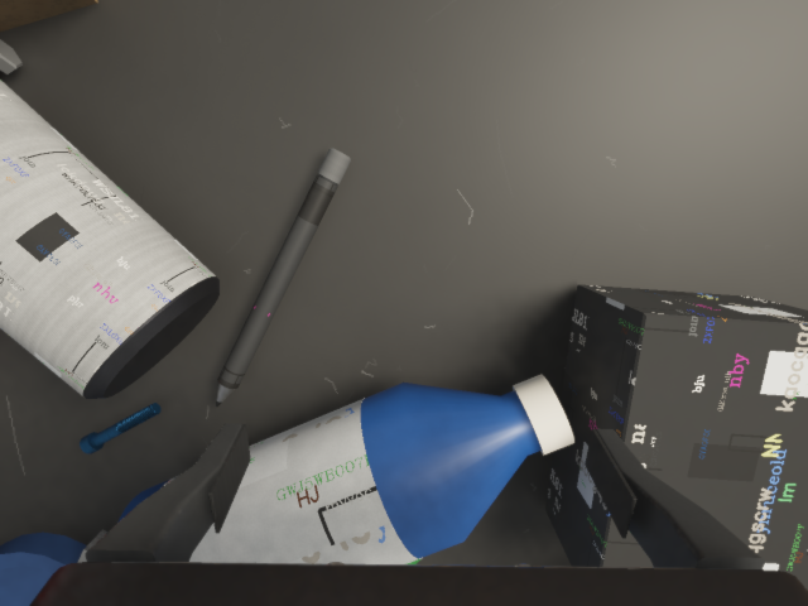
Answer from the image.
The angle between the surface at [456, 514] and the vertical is 57°.
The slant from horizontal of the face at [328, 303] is 0°.
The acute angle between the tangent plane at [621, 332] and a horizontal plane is 90°.
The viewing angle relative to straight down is 11°.
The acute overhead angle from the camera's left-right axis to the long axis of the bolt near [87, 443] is 29°.
